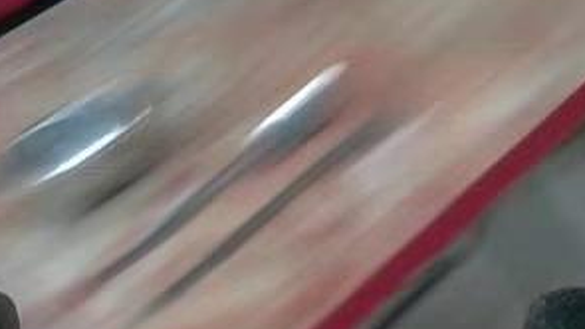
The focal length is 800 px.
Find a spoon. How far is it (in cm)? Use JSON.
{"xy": [306, 111], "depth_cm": 45.8}
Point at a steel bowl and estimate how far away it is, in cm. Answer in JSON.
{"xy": [100, 141], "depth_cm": 53.2}
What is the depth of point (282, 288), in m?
0.354
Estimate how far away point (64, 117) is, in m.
0.562
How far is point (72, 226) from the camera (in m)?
0.474
